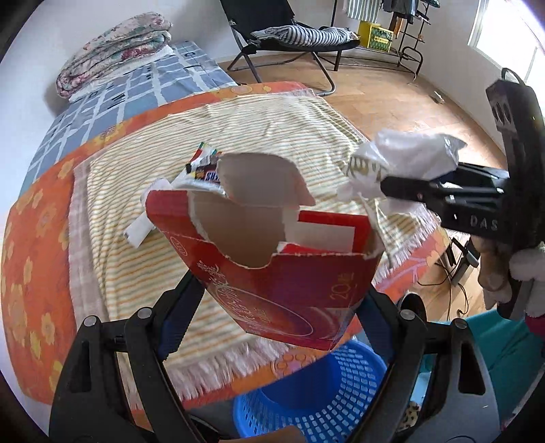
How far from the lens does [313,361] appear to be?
8.41 inches

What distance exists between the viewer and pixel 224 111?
1.412 ft

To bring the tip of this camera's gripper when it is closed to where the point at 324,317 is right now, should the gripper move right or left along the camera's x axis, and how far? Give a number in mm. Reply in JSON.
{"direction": "right", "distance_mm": 24}

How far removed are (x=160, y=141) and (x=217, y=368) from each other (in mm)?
411

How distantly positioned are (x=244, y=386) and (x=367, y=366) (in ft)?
0.76

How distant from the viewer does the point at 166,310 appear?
73mm

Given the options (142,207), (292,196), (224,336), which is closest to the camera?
(292,196)

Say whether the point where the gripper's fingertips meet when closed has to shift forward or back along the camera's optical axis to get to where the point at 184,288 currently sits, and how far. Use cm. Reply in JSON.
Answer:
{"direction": "back", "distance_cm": 4.1}

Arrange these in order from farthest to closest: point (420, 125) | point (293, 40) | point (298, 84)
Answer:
1. point (420, 125)
2. point (293, 40)
3. point (298, 84)

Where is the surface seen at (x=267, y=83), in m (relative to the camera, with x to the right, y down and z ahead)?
(-0.018, -0.417, 0.572)

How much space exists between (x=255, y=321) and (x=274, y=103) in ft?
1.59

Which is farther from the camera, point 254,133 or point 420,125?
point 420,125

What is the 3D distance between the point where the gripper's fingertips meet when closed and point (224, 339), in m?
0.15

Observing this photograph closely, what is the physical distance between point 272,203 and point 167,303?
64 millimetres

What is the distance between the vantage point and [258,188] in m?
0.06

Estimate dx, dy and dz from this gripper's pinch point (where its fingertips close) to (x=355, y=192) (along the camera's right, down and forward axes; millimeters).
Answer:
(78, -57, 59)

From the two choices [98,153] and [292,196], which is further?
[98,153]

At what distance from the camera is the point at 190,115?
1.374 feet

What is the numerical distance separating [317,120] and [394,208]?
1.105 ft

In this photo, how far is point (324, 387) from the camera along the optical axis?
38.4cm

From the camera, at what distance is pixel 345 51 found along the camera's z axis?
5.483 ft

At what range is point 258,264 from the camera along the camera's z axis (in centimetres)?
7.2

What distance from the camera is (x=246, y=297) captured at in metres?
0.09

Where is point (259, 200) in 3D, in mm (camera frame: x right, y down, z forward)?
(-4, -5, 63)

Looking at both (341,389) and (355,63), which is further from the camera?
(355,63)

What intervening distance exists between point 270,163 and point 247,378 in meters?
0.25

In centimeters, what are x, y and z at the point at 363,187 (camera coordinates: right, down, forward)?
(8.2, -2.5, 17.8)
